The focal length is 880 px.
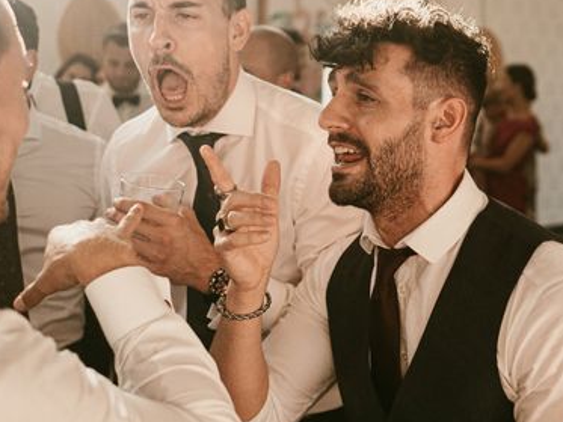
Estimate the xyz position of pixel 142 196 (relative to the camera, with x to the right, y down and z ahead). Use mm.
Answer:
(-249, -26, 1607)

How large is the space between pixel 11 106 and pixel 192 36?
938 millimetres

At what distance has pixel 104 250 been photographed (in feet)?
3.81

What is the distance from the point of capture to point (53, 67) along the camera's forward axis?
5634 millimetres

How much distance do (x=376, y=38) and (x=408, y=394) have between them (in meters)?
0.64

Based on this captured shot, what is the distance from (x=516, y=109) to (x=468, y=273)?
407 cm

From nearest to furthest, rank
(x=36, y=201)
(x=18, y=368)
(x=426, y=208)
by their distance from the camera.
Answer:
(x=18, y=368) < (x=426, y=208) < (x=36, y=201)

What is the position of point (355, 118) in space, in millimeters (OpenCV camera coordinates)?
(138, -173, 1625)

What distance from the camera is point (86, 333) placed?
234cm

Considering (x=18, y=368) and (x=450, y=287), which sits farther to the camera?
(x=450, y=287)

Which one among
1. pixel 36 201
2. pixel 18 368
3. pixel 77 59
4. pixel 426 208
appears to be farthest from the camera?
pixel 77 59

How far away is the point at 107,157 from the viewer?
221cm

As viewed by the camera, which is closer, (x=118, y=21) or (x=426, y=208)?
(x=426, y=208)

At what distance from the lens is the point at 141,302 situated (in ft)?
3.62

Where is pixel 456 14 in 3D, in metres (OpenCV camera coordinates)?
(0.34, -0.39, 1.70)

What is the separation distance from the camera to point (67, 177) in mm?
2254

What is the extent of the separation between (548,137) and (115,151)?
7970 mm

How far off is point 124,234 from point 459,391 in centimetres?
59

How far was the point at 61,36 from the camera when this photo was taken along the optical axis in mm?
5574

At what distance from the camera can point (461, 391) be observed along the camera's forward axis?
141cm

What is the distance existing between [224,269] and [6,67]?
0.65 m

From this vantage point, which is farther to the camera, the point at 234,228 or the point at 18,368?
the point at 234,228

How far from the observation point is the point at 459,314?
1.43m
